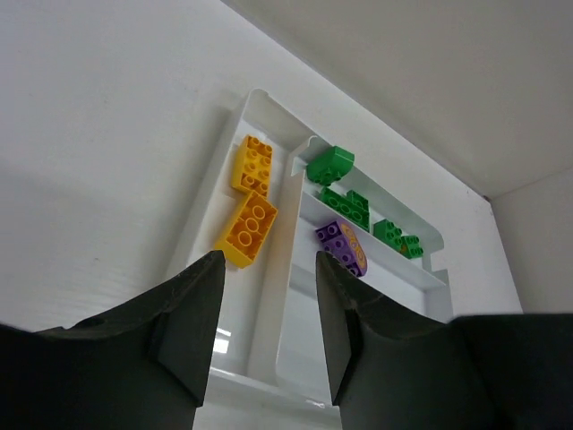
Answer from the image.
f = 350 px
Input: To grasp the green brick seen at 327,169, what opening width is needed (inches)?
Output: About 1.4in
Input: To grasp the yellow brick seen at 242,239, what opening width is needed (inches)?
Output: About 1.4in
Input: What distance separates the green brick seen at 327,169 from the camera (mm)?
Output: About 389mm
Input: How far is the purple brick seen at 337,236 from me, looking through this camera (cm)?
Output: About 36.2cm
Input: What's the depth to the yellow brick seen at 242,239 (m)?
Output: About 0.298m
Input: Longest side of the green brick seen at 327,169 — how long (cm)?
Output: About 5.3cm
